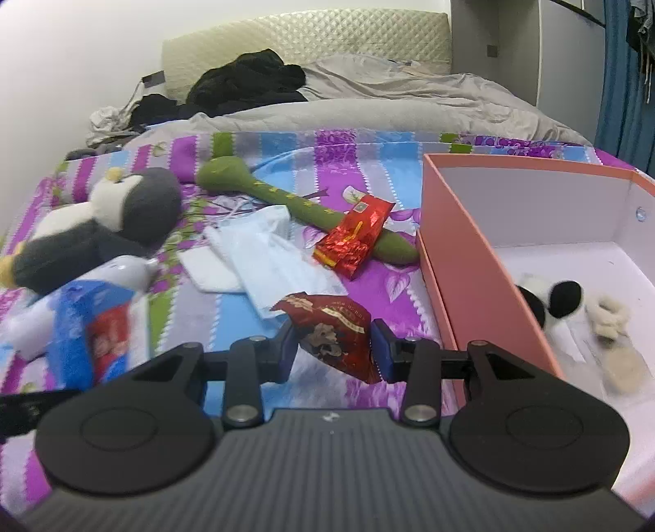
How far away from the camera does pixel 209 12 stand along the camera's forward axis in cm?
133.0

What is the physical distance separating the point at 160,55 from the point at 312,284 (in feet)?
6.715

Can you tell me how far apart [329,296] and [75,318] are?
0.155 metres

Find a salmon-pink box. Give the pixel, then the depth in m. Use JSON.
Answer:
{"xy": [462, 262], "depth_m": 0.183}

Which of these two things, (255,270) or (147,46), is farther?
(147,46)

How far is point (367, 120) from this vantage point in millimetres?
575

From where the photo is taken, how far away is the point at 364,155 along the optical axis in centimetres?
53.4

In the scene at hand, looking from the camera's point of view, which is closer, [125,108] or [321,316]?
[321,316]

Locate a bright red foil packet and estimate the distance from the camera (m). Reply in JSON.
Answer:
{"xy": [353, 242], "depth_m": 0.327}

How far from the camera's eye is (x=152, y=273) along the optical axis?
1.059ft

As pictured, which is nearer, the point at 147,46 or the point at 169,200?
the point at 169,200

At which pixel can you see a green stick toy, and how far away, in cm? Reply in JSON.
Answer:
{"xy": [286, 201], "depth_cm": 41.5}

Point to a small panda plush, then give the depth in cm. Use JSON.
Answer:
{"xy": [552, 300], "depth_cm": 18.9}

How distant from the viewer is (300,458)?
0.145ft

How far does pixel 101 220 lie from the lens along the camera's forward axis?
1.060 feet

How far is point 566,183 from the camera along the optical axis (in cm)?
27.6

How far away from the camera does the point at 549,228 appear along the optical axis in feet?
1.017

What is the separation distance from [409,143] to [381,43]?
1439mm

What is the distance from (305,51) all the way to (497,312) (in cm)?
185.9

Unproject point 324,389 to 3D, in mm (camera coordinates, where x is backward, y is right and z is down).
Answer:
(-206, -6, 100)

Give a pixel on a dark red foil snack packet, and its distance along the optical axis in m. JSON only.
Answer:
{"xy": [334, 332], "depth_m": 0.132}

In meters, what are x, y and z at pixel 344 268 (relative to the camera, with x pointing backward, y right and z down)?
(-0.320, 0.013, 0.017)
